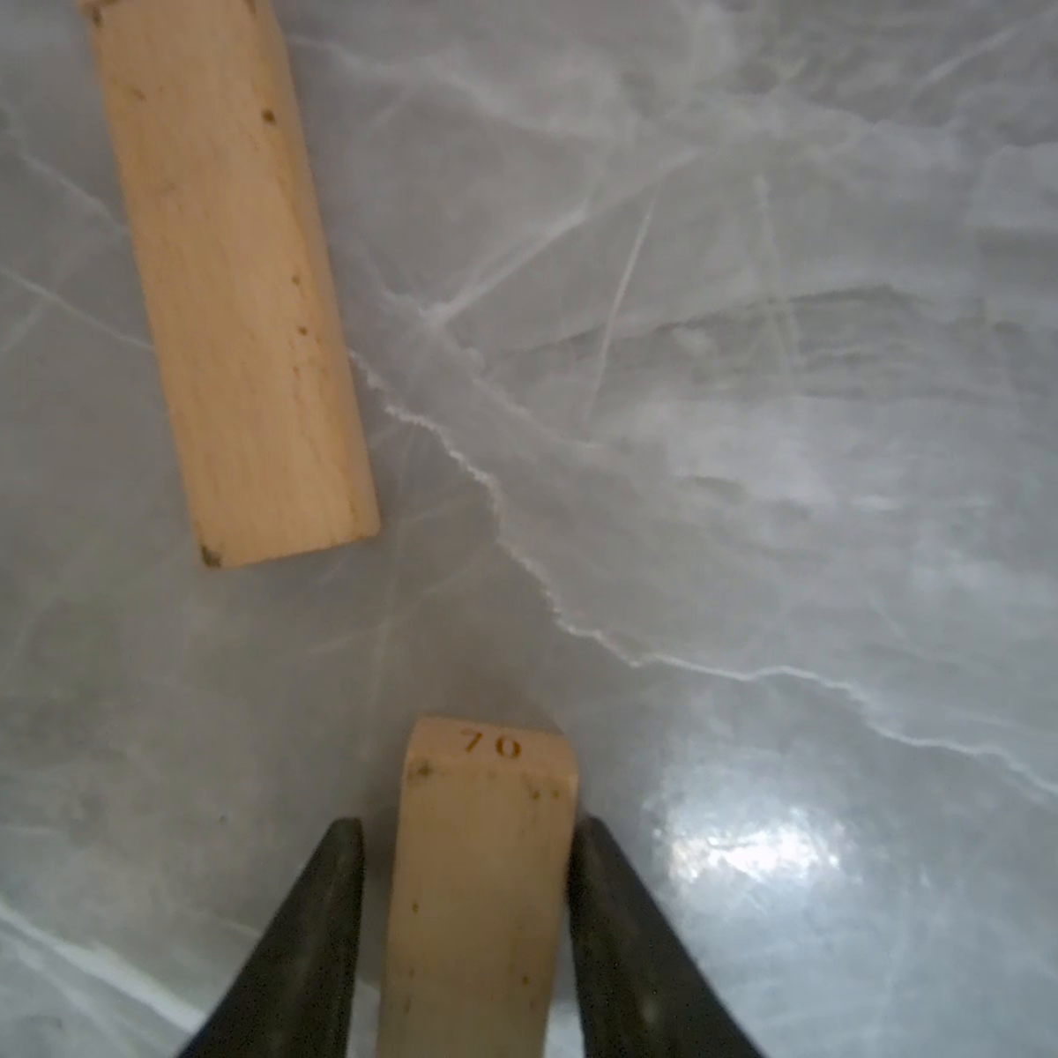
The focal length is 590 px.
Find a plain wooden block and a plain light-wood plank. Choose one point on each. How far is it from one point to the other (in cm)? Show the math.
Plain wooden block: at (486, 824), depth ≈ 8.4 cm
Plain light-wood plank: at (197, 90), depth ≈ 8.1 cm
Difference in the image plane ≈ 10.3 cm
Depth difference = 8.4 - 8.1 = 0.3 cm
Distance = √(difference in the image plane² + depth difference²) = √(10.3² + 0.3²) = 10.3 cm
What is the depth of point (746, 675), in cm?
9.5
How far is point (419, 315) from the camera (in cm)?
9.5
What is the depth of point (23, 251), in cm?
9.9
